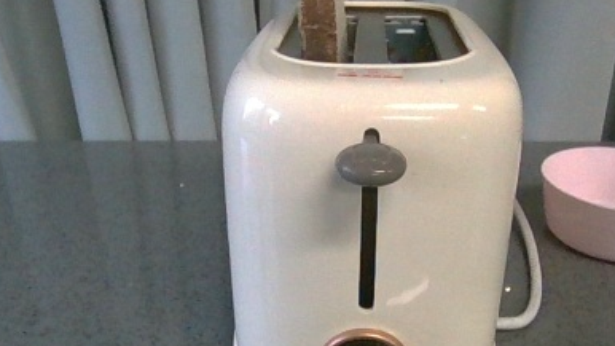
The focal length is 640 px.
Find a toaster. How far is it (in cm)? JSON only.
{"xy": [372, 166], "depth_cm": 20.6}
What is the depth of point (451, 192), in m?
0.237
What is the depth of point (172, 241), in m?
0.459
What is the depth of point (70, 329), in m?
0.369
